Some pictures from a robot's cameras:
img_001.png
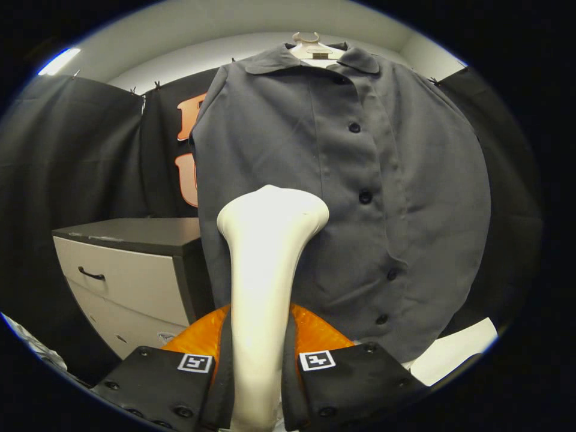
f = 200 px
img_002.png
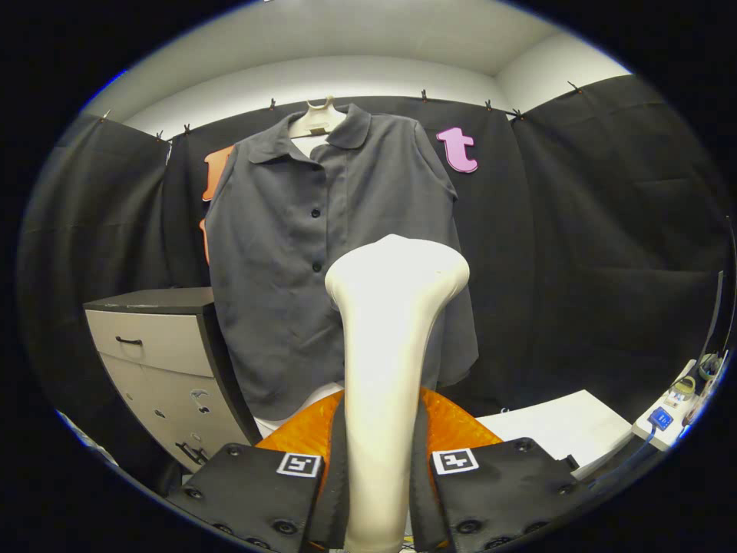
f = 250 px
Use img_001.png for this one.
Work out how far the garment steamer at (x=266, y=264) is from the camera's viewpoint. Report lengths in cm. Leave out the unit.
12.0
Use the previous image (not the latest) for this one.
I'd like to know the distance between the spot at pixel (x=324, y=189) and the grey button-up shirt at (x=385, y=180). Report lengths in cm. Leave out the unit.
7.6
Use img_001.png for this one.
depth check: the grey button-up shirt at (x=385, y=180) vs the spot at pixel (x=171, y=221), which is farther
spot at pixel (x=171, y=221)
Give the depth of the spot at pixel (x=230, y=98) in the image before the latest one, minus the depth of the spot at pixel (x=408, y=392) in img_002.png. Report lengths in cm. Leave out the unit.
13.3
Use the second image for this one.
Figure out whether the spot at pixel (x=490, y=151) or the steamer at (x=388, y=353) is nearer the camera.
steamer at (x=388, y=353)
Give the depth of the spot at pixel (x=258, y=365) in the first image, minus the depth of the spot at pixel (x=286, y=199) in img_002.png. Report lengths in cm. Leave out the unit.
-31.6
